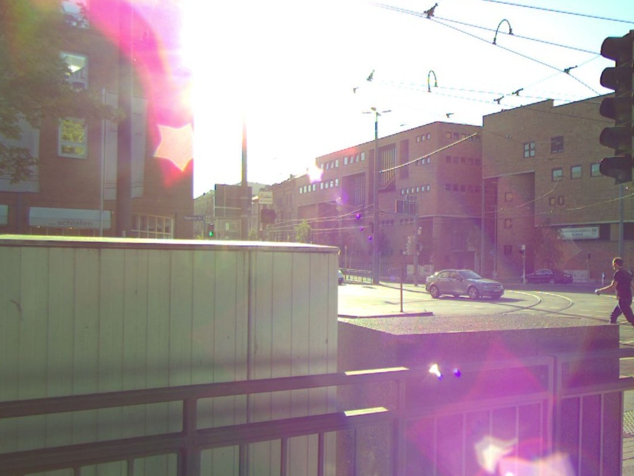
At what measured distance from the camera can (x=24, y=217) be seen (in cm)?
2585

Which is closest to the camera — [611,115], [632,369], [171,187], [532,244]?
[611,115]

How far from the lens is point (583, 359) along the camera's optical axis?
346 inches

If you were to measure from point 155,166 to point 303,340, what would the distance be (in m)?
18.8

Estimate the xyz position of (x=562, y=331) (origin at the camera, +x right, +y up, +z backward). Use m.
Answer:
(5.61, -2.05, -12.51)

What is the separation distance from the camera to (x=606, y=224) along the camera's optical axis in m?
60.4

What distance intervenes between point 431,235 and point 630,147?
73819 millimetres

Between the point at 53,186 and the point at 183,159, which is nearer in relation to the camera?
the point at 53,186

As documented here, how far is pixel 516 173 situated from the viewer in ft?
234

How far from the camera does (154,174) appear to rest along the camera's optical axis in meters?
28.0

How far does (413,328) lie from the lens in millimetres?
13173

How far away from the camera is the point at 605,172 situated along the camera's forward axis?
5.16m

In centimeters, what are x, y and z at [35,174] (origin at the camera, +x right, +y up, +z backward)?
(-1194, 258, -2621)

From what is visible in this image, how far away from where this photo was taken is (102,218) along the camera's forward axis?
1053 inches

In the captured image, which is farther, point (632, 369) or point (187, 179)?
point (187, 179)

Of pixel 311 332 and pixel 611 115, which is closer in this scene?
pixel 611 115

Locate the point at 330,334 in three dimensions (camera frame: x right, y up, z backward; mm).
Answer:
(305, -1930, -11976)

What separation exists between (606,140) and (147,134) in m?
25.4

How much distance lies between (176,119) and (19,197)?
24.3ft

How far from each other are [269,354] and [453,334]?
14.4 feet

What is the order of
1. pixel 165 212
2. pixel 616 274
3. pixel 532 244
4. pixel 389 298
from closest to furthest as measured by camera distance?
pixel 616 274
pixel 389 298
pixel 165 212
pixel 532 244

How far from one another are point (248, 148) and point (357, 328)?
72.6 ft

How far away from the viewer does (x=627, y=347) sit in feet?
32.9
